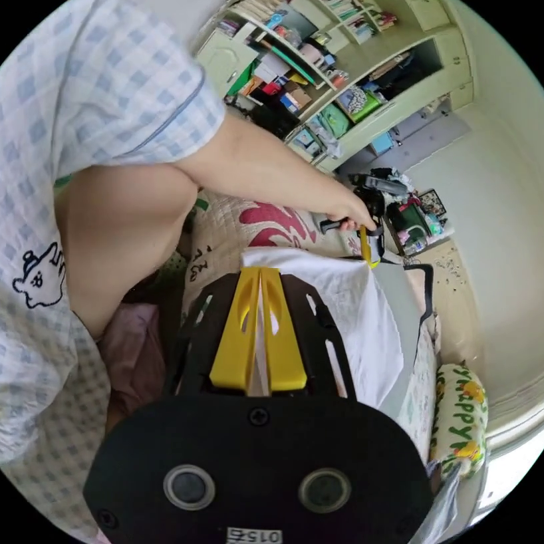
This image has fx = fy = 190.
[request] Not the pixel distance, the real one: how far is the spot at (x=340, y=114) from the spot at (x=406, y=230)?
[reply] ~71.2 in.
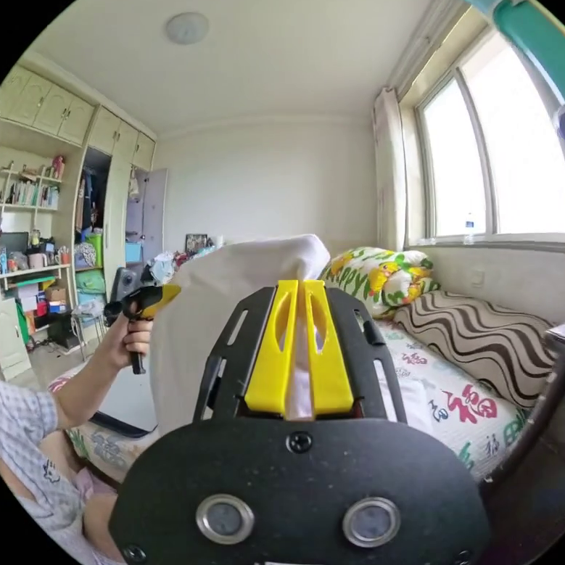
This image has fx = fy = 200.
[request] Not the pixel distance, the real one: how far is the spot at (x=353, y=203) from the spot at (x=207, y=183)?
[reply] ~100.4 in.
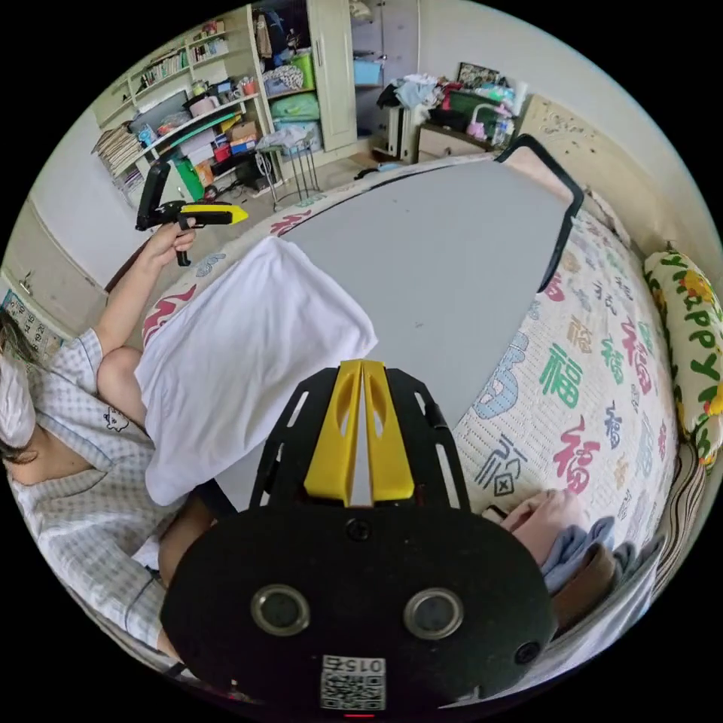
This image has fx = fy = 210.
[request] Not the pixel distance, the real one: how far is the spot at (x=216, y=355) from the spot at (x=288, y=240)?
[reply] ~13.2 in.
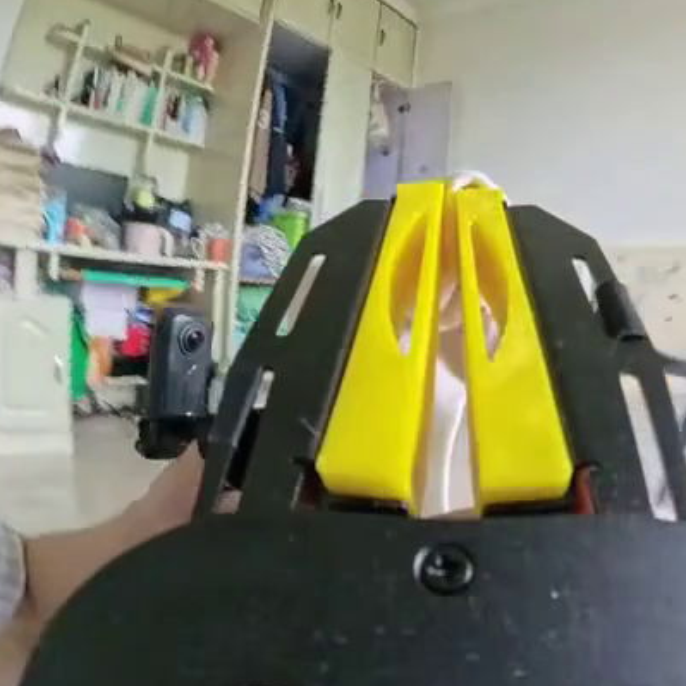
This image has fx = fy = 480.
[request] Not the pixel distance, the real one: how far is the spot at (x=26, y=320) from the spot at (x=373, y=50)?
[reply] ~130.9 in.
